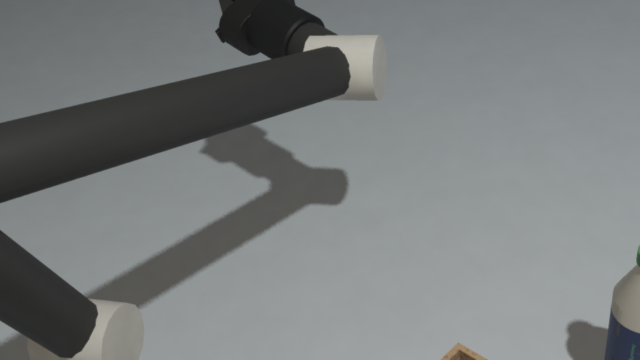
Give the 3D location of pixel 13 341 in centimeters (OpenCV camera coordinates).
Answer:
(-39.6, 20.8, 94.0)

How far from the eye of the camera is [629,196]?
40.02 inches

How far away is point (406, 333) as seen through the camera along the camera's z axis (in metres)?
0.86

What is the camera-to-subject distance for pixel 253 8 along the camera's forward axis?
2.966ft

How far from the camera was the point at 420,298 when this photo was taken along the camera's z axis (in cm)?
90.7

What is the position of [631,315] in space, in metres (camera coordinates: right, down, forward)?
(0.287, 0.125, 0.671)

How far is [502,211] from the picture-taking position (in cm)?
102.6

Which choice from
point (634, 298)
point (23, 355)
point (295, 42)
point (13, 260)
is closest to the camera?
point (13, 260)

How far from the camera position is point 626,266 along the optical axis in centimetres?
90.4

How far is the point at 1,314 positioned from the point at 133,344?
6.38 inches

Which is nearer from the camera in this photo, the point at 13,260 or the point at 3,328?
the point at 13,260

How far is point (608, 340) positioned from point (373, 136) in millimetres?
600

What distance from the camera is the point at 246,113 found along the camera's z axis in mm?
699

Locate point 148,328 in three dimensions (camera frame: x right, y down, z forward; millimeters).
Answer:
(-217, 189, 925)

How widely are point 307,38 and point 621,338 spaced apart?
0.46 meters

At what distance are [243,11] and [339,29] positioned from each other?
2.482ft

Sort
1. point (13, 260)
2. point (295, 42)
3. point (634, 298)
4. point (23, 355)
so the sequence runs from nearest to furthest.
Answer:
point (13, 260)
point (634, 298)
point (295, 42)
point (23, 355)

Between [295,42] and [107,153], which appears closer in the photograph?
[107,153]

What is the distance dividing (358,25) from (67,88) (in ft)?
2.14

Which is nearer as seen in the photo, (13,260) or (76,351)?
(13,260)

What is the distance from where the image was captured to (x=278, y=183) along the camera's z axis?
1159 millimetres

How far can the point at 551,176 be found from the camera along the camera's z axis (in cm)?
108.0

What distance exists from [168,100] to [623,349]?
48.7 centimetres
